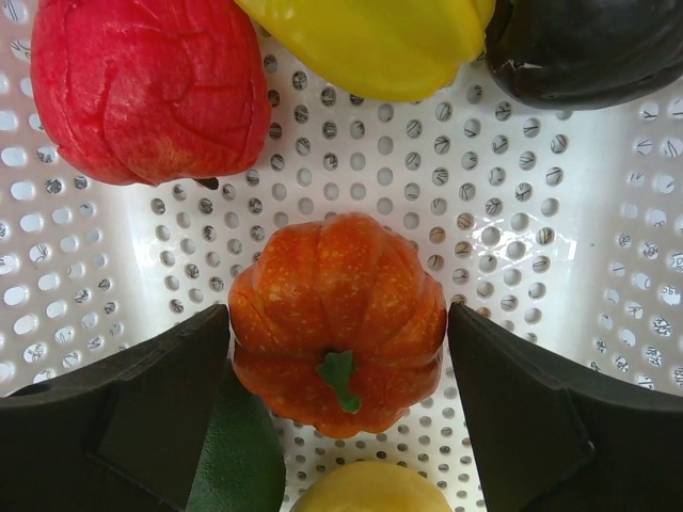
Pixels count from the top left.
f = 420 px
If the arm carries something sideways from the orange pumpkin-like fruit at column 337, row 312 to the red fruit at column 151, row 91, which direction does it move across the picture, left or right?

Left.

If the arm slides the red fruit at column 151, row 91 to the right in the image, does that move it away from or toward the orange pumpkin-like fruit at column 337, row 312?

Toward.

